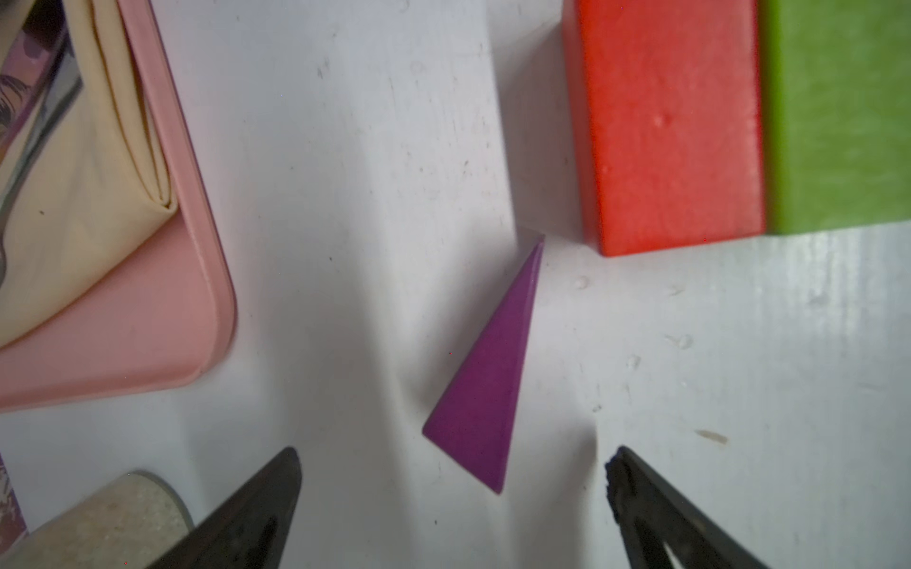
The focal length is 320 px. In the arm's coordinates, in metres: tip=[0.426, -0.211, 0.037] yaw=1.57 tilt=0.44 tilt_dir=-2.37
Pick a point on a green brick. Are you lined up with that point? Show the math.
Green brick: at (817, 180)
Where the gripper would land: (472, 417)
Error right in the image ~ 0.071 m
Error up in the image ~ 0.072 m
Image right, in the arm's axes = (cos(yaw), sin(yaw)) = (cos(1.57), sin(1.57)) = (0.001, 1.000)
Image up, in the arm's axes = (-sin(yaw), cos(yaw)) = (-1.000, 0.001)
Move = error right * image right + error up * image up = 0.071 * (0.001, 1.000) + 0.072 * (-1.000, 0.001) = (-0.072, 0.071) m
Goal = tip + move = (0.426, -0.211) + (-0.072, 0.071) = (0.354, -0.140) m
Length of the move = sqrt((-0.072)**2 + 0.071**2) = 0.101 m
Lined up (within 0.02 m)? 0.101 >= 0.02, so no
